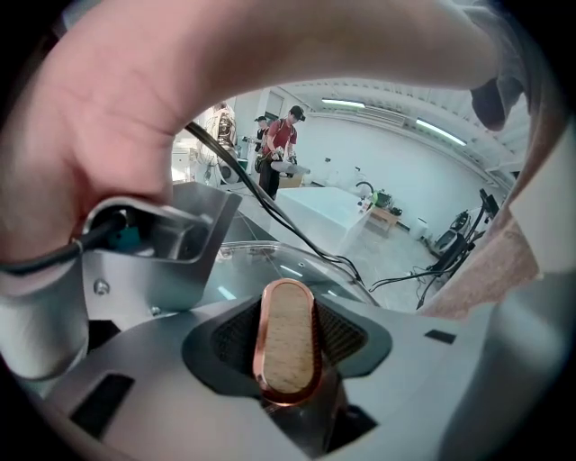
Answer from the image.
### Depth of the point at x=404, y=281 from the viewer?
~54.1 in.

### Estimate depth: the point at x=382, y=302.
~42.6 in.

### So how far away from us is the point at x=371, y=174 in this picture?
~136.7 in.

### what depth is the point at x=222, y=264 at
~6.8 in.

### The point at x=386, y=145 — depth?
~115.1 in.

